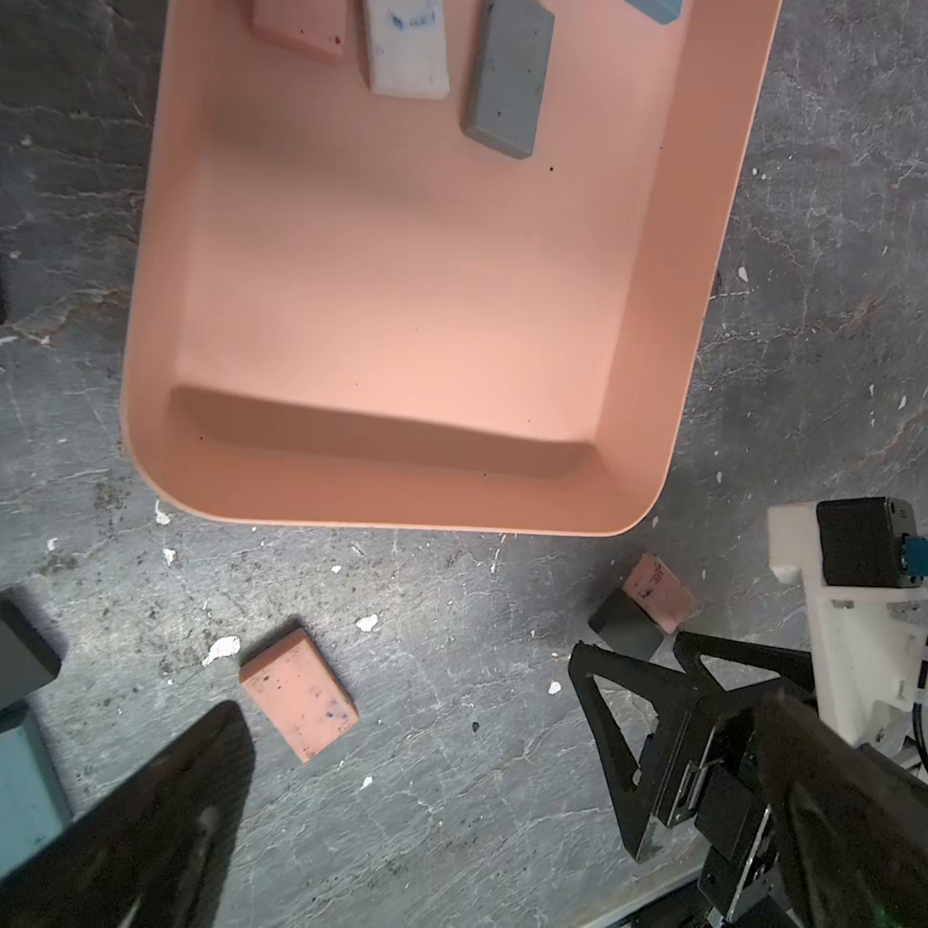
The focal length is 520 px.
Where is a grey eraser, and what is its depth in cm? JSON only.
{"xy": [510, 130], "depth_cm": 18.1}
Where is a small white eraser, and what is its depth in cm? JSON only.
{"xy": [423, 40], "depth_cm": 16.4}
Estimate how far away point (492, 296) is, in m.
0.202
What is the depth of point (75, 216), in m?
0.142
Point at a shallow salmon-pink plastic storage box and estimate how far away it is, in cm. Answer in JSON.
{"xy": [417, 314], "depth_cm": 19.0}
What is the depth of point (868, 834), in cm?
6.9
